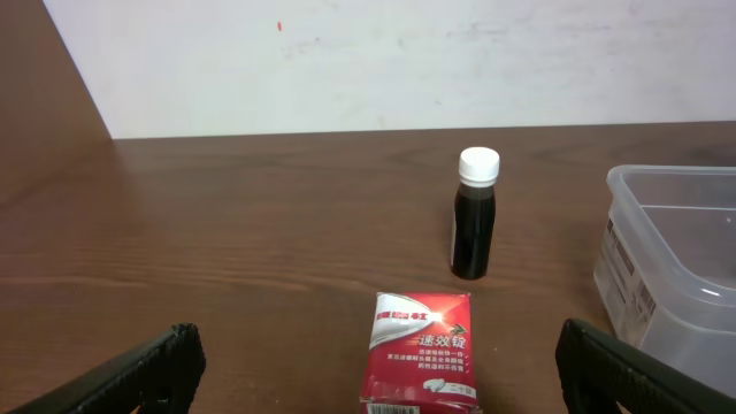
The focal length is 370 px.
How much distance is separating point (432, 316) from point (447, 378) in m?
0.05

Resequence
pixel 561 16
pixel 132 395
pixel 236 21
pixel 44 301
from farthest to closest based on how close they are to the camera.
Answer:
pixel 236 21 > pixel 561 16 > pixel 44 301 > pixel 132 395

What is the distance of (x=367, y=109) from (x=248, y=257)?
319 mm

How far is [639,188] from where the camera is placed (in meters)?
0.27

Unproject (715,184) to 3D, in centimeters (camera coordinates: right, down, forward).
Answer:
(24.8, -1.7, 26.6)

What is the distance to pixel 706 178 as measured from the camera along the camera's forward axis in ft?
0.87

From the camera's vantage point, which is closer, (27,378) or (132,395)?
(132,395)

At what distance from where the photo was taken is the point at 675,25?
19.29 inches

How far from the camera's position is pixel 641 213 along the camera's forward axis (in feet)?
0.75

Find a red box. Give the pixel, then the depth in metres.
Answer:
(420, 352), 0.233 metres

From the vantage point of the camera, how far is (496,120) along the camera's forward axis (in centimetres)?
58.3

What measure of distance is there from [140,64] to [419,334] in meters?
0.61

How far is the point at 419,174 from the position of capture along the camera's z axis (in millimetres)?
493

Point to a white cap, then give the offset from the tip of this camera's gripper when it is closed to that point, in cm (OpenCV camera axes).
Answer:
(480, 165), offset (8.2, -6.5, 18.3)

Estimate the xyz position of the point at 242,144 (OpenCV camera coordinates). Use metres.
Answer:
(-0.214, -0.105, 0.618)

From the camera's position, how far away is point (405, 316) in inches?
10.18

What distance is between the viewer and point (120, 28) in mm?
562

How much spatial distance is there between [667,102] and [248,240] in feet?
2.02

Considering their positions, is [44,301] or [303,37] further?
[303,37]
